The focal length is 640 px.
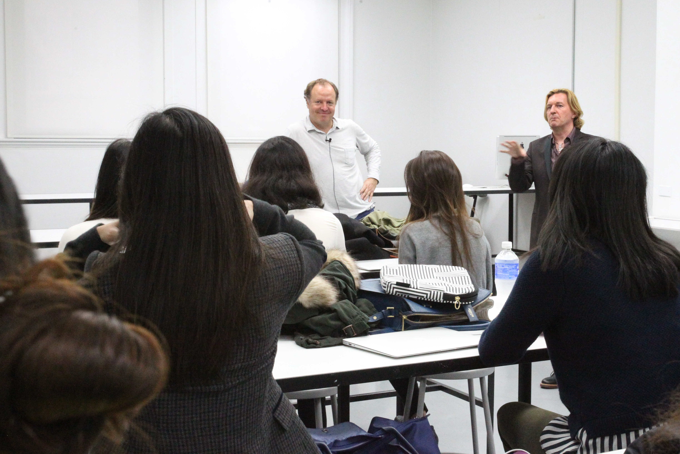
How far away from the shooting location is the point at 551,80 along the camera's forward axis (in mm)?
6164

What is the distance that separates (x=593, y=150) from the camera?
145 cm

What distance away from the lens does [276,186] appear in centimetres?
253

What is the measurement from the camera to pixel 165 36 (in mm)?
6551

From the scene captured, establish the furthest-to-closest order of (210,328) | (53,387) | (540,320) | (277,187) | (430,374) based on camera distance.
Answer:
(277,187), (430,374), (540,320), (210,328), (53,387)

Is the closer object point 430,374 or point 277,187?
point 430,374

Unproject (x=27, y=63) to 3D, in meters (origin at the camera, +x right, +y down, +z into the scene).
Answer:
(-2.97, -1.55, 6.03)

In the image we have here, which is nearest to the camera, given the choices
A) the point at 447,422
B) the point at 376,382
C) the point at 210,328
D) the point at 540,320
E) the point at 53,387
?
the point at 53,387

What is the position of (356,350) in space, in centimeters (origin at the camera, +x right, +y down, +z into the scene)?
(5, 35, 182)

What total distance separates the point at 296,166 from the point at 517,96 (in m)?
4.70

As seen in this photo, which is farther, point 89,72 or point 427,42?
point 427,42

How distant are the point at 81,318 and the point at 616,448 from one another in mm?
1319

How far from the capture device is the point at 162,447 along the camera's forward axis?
1147mm

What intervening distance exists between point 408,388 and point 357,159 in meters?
5.59

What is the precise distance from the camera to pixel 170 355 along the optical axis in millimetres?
1085

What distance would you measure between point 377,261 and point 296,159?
985mm

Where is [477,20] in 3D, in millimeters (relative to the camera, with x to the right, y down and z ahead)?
(1562, -2335, 7199)

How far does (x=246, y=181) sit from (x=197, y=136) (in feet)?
5.15

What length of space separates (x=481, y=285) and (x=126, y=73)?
5109 millimetres

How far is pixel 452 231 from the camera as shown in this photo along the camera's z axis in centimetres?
247

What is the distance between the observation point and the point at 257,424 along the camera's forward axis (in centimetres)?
120

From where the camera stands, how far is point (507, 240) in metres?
6.77

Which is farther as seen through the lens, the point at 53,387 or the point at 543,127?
the point at 543,127
